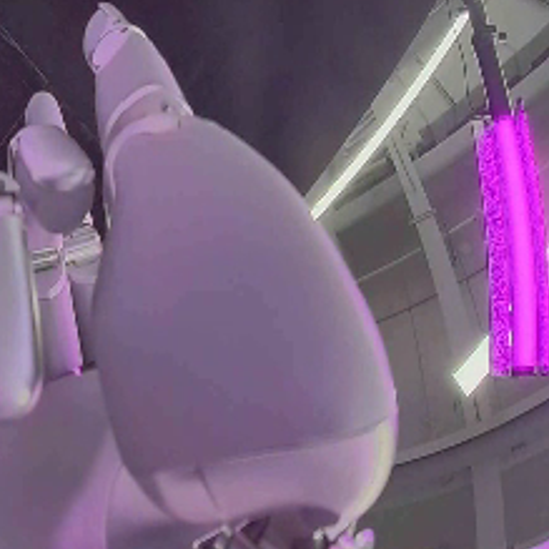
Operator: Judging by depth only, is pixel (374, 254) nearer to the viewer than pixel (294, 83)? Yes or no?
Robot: No.
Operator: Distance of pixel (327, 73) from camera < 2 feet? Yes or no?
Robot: No.
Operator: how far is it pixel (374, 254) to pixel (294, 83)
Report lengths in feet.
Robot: 7.1
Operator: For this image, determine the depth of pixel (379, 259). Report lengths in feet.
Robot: 10.3
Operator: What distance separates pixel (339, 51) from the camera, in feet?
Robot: 3.9
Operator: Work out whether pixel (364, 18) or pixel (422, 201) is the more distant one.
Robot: pixel (422, 201)
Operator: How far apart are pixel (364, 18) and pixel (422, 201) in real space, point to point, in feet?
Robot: 5.7
